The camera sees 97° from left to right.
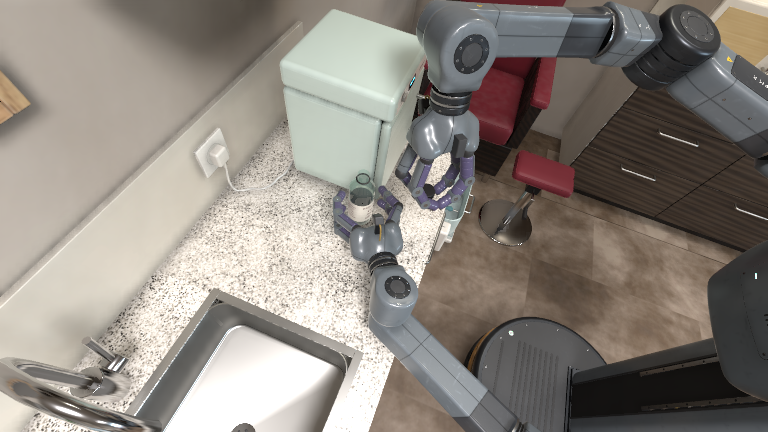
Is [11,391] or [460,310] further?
[460,310]

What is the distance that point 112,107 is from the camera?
0.527m

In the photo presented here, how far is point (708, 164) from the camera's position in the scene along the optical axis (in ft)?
5.534

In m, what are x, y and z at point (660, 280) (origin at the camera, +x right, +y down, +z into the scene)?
(1.555, 0.363, 1.919)

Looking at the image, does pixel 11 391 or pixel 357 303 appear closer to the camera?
pixel 11 391

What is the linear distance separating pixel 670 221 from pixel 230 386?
2.431 metres

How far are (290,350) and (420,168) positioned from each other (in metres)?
0.571

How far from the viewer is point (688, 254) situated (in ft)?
6.696

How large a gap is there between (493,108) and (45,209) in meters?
1.781

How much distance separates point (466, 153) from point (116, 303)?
0.716 meters

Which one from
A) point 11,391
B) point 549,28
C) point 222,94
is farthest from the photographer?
point 222,94

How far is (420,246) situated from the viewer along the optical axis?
33.34 inches

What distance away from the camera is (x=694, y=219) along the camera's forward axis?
1.959 metres

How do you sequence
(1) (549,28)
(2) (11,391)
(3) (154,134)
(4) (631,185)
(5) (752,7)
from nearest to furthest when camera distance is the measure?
(2) (11,391) < (1) (549,28) < (3) (154,134) < (5) (752,7) < (4) (631,185)

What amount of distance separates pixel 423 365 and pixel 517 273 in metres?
1.400

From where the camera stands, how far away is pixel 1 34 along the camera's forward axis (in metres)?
0.377

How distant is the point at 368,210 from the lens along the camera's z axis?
31.90 inches

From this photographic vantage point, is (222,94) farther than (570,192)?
No

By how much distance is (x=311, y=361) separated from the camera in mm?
821

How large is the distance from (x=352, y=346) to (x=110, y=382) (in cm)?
41.1

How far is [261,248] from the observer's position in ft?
2.606

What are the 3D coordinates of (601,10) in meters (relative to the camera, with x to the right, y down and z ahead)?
(0.342, -0.323, 0.537)

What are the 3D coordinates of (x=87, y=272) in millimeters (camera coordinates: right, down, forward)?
(-501, 95, 576)
